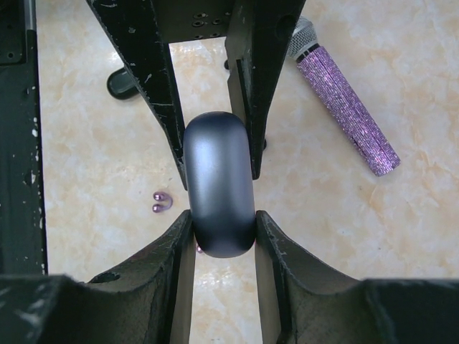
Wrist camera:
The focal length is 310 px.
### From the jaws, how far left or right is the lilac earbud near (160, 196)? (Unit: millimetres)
Left 96 mm

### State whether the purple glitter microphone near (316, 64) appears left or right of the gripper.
Right

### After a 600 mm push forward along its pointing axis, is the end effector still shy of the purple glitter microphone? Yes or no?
No

